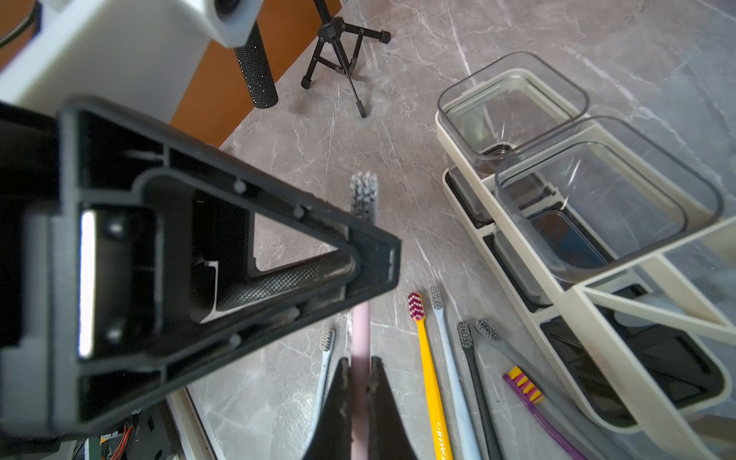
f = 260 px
Question: Of the spot at pixel <393, 244> and the spot at pixel <252, 400>, which one is farther from the camera? Return JSON.
Answer: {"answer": "spot at pixel <252, 400>"}

Question: Which is further off, the spot at pixel <462, 22> or the spot at pixel <562, 312>? Return JSON.
Answer: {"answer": "spot at pixel <462, 22>"}

Question: How much further away from here is the spot at pixel <412, 355> than the spot at pixel <582, 277>, in meters? Return JSON.
Answer: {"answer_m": 0.107}

Question: What's the 3D distance the spot at pixel <252, 400> to the spot at pixel <462, 22>, in meters? Return JSON.
Answer: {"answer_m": 0.562}

Question: What is the Euclidean distance between the spot at pixel <393, 244> and the spot at pixel <420, 333>, in meters? Return JSON.
Answer: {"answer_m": 0.189}

Question: distance the spot at pixel <412, 355> and the spot at pixel <582, 277>
Give it in meters. Return JSON.
Answer: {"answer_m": 0.151}

Question: is the spot at pixel <420, 333> closer than 0.5 m to the camera
Return JSON.
Answer: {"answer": true}

